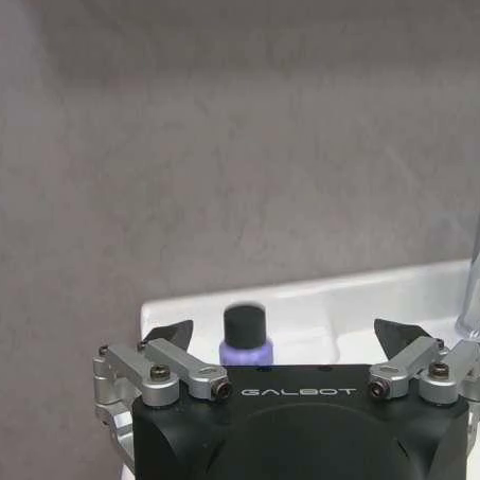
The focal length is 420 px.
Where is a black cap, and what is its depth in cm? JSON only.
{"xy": [244, 334], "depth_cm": 32.5}
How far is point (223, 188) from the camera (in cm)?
46.2
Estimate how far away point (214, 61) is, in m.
0.42
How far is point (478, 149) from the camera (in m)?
0.51
